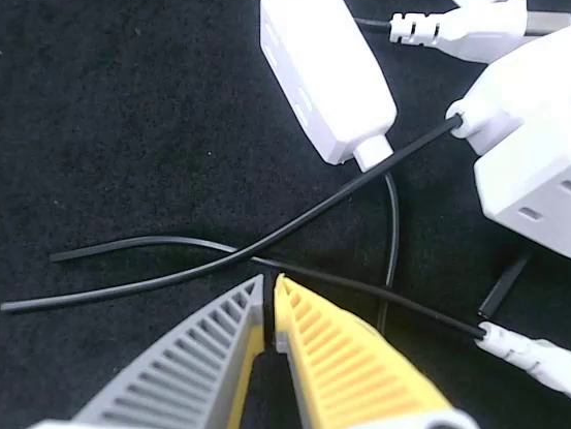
**Would the spot at pixel (285,315) be more than 20 cm from the camera in this shot?**
no

**quick q: the spot at pixel (156,64) farther from cam than the spot at pixel (488,146)?**
yes

**Tell me the distance from the viewpoint to the spot at pixel (316,31).**
12.6 cm

**What's the depth to the spot at pixel (282,312)?**
11.6 cm

**Which is closer: the spot at pixel (137,35), the spot at pixel (501,339)?**
the spot at pixel (501,339)

**I want to know how far the spot at pixel (501,339) is from the spot at pixel (282,312).**
6.0 cm

